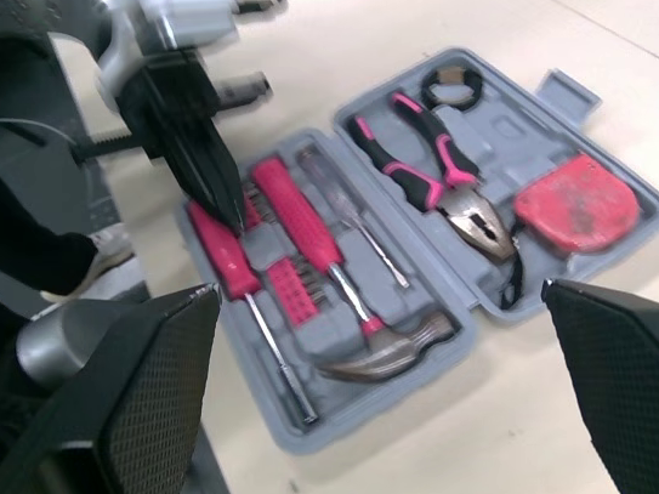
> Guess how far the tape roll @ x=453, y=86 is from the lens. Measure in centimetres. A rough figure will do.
35 cm
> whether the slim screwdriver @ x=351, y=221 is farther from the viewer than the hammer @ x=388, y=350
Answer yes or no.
Yes
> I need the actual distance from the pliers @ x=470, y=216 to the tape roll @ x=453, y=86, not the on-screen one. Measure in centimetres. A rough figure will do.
12 cm
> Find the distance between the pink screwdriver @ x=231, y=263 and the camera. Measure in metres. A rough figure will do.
0.29 m
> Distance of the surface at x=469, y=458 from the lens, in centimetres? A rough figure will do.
22 cm
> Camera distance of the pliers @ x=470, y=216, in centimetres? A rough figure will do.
28 cm
